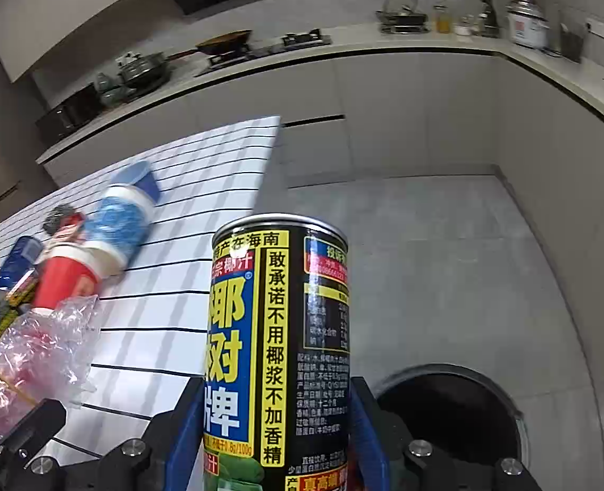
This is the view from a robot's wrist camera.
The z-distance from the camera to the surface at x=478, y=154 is 165 centimetres.
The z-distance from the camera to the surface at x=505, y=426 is 31 centimetres.
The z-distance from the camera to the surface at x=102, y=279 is 29 centimetres.
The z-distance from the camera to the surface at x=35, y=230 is 53 centimetres.
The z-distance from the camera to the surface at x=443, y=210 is 159 centimetres.
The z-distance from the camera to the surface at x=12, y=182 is 168 centimetres.
